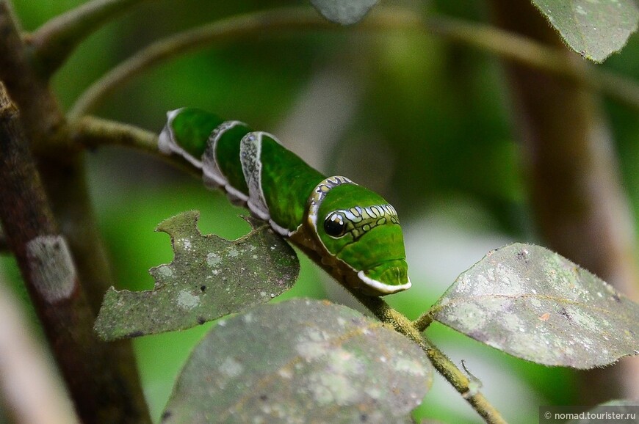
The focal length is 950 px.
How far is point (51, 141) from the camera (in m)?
0.171
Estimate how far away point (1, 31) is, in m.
0.160
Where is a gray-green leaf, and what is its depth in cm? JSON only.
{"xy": [201, 280], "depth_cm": 12.3}
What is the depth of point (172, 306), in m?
0.118
